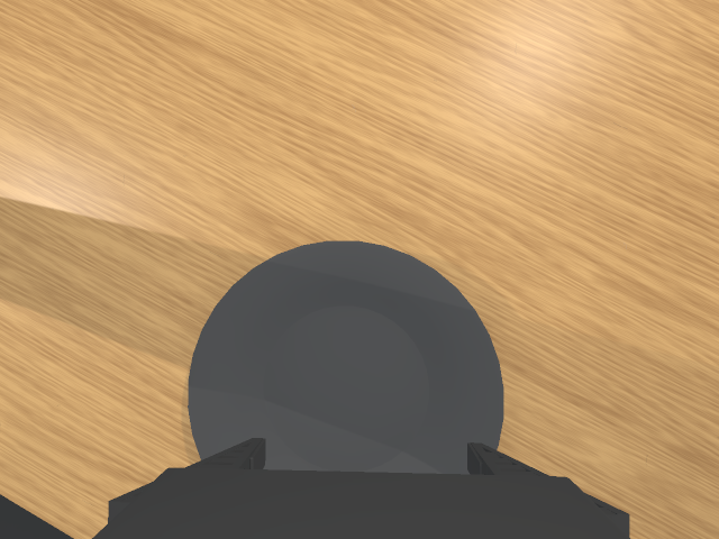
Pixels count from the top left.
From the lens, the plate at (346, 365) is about 0.250 m away.
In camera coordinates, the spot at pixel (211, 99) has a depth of 0.259 m.
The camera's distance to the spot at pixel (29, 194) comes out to 0.268 m.
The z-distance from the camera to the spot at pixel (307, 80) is 0.255 m.
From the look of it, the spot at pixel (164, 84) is 0.261 m from the camera.
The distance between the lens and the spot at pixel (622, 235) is 0.243 m.
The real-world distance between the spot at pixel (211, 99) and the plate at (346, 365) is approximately 0.196 m.
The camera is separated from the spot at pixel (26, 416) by 0.268 m.
